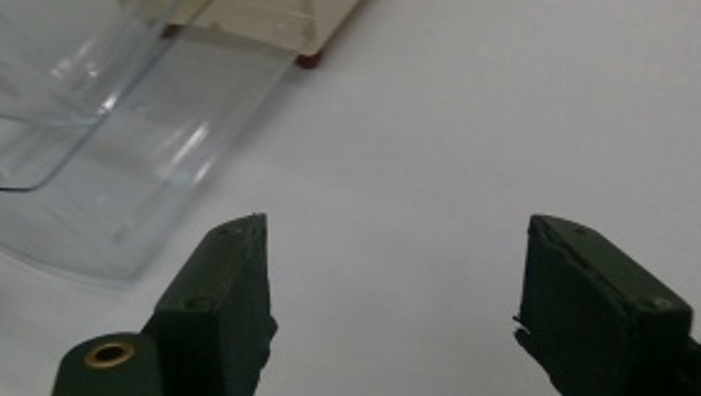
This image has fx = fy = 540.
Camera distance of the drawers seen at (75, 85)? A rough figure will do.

~294 millimeters

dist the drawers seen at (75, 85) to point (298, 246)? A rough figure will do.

~173 millimeters

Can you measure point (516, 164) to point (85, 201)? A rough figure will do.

~187 millimeters

